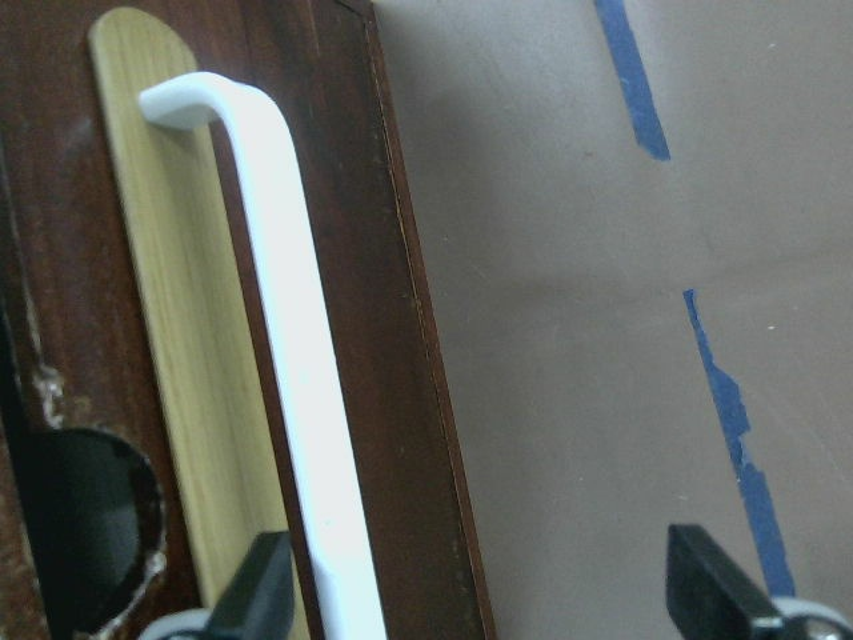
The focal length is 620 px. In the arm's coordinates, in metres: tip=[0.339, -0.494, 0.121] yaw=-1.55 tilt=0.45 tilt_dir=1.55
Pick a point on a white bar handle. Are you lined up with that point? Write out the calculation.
White bar handle: pixel (188, 100)
Spot straight below the gripper: (579, 433)
Offset right in the picture ~ -0.049 m
Offset up in the picture ~ 0.109 m
Picture right, in the arm's axes = (cos(yaw), sin(yaw)) = (cos(-1.55), sin(-1.55)) = (0.021, -1.000)
Picture up, in the arm's axes = (-sin(yaw), cos(yaw)) = (1.000, 0.021)
Move = offset right * picture right + offset up * picture up = -0.049 * (0.021, -1.000) + 0.109 * (1.000, 0.021) = (0.108, 0.051) m
Goal = tip + move = (0.339, -0.494) + (0.108, 0.051) = (0.447, -0.443) m
Length of the move = sqrt(0.108**2 + 0.051**2) = 0.119 m
Lined up (within 0.02 m)? 0.119 >= 0.02, so no
